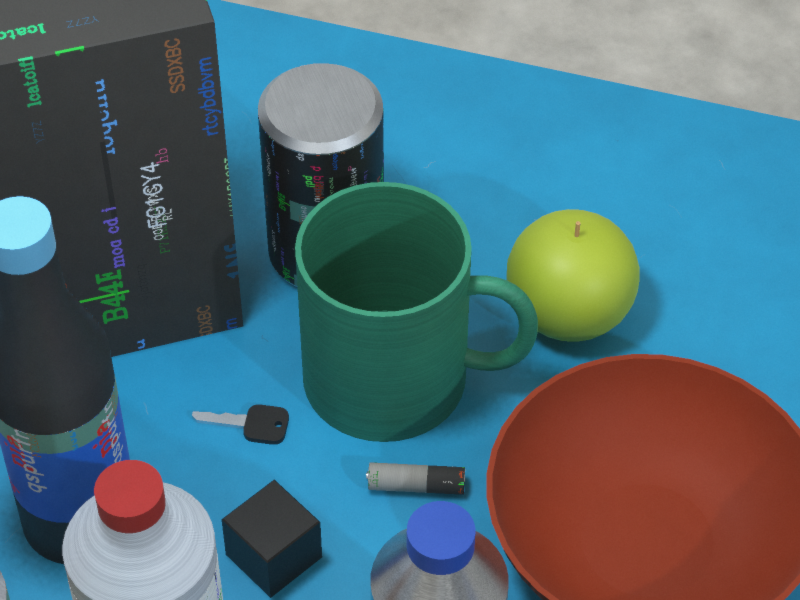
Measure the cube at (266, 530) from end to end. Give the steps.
True span ≈ 4.7 cm
Opposite edges: (244, 502), (300, 573)
Apparent span = √((300 - 244)² + (573 - 502)²) = 90 px
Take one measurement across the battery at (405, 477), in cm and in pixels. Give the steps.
True span ≈ 5.1 cm
Opposite edges: (366, 475), (464, 480)
Apparent span = √((464 - 366)² + (480 - 475)²) = 98 px
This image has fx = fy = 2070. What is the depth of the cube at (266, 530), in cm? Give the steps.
Depth = focal length × true span / apparent span = 2070 × 4.7 / 90 = 108.1 cm
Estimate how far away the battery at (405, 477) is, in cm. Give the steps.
Depth = focal length × true span / apparent span = 2070 × 5.1 / 98 = 107.7 cm
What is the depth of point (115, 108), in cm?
98.9
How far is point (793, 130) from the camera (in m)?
1.240
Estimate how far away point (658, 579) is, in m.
1.040
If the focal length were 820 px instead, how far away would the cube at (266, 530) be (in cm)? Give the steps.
Depth = focal length × true span / apparent span = 820 × 4.7 / 90 = 42.8 cm
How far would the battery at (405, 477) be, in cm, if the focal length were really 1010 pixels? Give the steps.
Depth = focal length × true span / apparent span = 1010 × 5.1 / 98 = 52.6 cm
